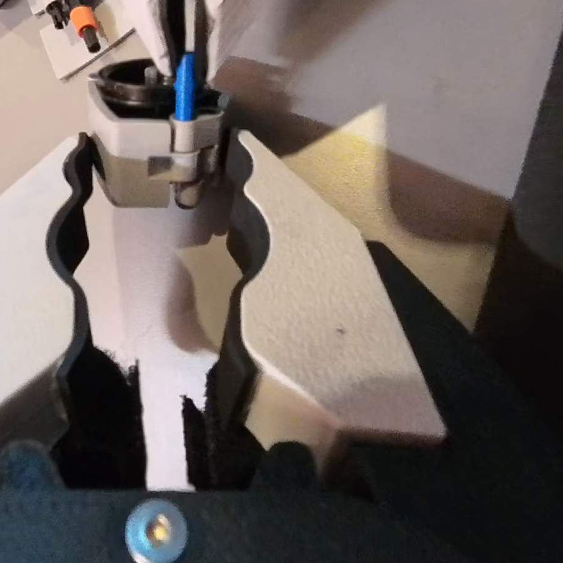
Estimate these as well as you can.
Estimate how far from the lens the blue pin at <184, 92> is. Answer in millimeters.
Looks like 109 millimeters.
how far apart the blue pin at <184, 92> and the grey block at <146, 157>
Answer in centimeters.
Best guess: 1.8 centimeters.
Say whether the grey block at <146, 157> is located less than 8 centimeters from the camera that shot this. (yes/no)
No
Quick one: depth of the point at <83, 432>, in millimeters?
Around 164 millimeters.
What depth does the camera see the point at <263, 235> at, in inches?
3.8 inches or so.
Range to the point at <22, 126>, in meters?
The depth is 0.168 meters.
